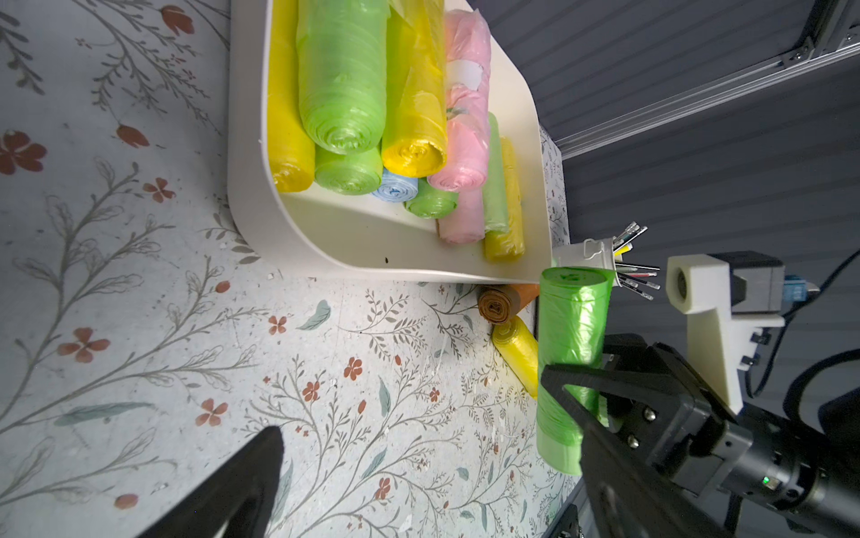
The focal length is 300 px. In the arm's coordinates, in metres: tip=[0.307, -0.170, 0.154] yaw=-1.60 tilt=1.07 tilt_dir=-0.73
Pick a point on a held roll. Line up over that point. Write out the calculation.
Held roll: at (572, 326)
Going straight down, the gripper lands at: (254, 400)
Offset right in the image ≈ 0.129 m
Offset up in the image ≈ 0.041 m
Image right, in the arm's axes = (cos(yaw), sin(yaw)) = (cos(-1.60), sin(-1.60)) = (-0.029, -1.000)
Image up, in the arm's axes = (-sin(yaw), cos(yaw)) = (1.000, -0.029)
Move = offset right × image right + offset up × image up = 0.129 × (-0.029, -1.000) + 0.041 × (1.000, -0.029) = (0.037, -0.130) m
Goal = tip + move = (0.307, -0.170) + (0.037, -0.130) = (0.344, -0.300) m
Distance to move = √(0.037² + (-0.130)²) = 0.135 m
Lined up to begin with (within 0.02 m)? 0.135 ≥ 0.02, so no
